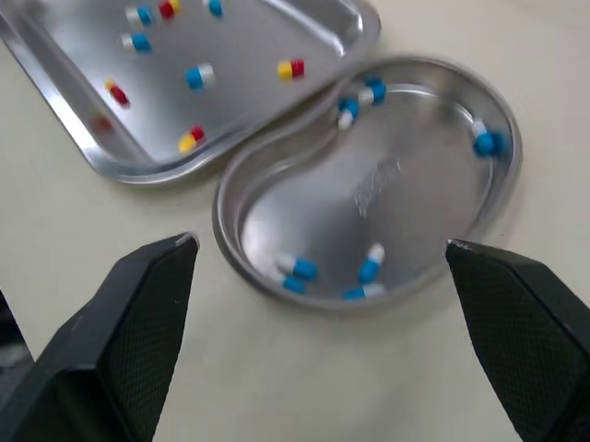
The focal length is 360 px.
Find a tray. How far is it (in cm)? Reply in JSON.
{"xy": [316, 192], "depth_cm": 20.9}
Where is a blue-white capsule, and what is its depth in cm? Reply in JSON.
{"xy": [371, 290], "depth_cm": 16.8}
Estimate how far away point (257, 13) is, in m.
0.298
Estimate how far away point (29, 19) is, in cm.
30.1
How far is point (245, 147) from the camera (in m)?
0.195
